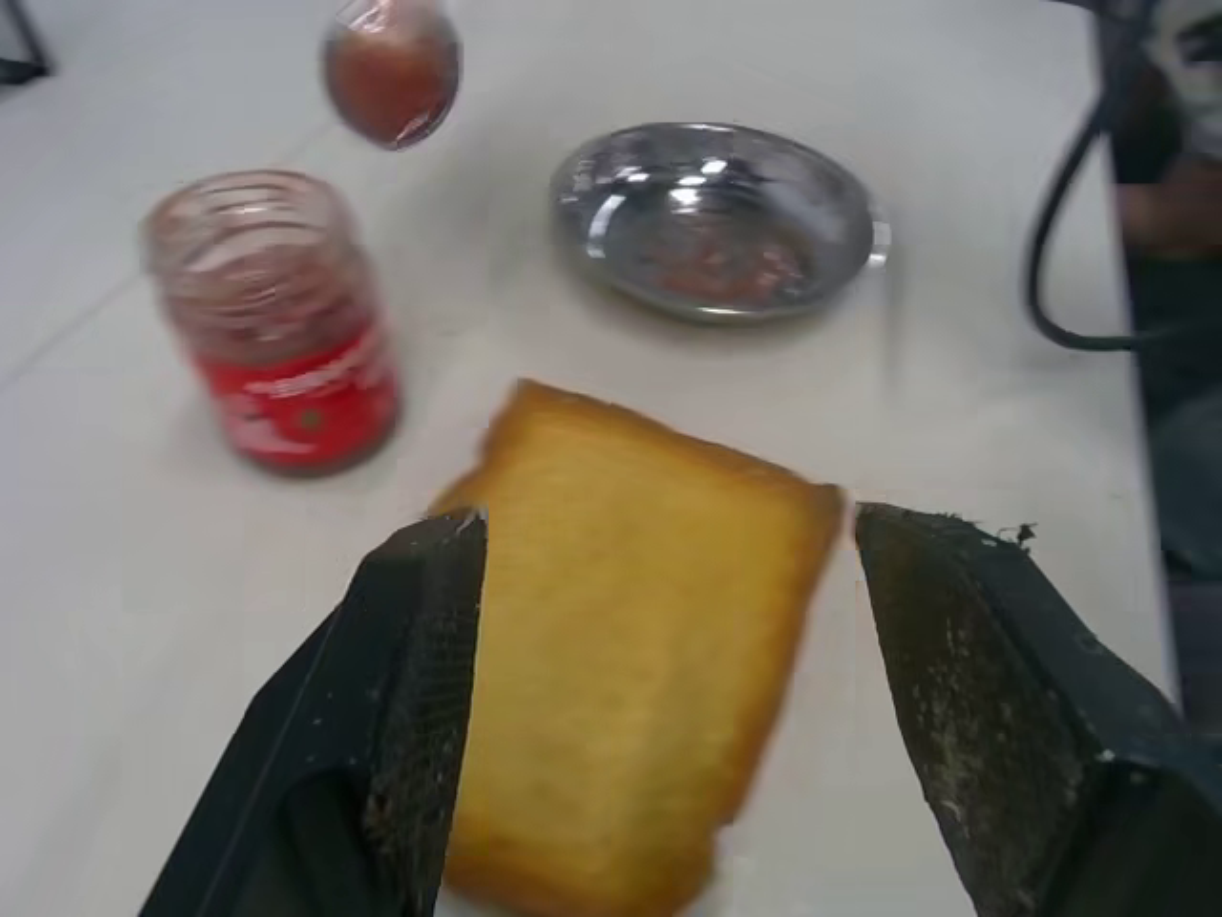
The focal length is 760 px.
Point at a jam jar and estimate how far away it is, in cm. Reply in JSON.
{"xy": [256, 262], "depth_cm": 19.0}
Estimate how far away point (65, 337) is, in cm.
27.8
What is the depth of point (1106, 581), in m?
0.231
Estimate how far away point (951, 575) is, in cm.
7.5
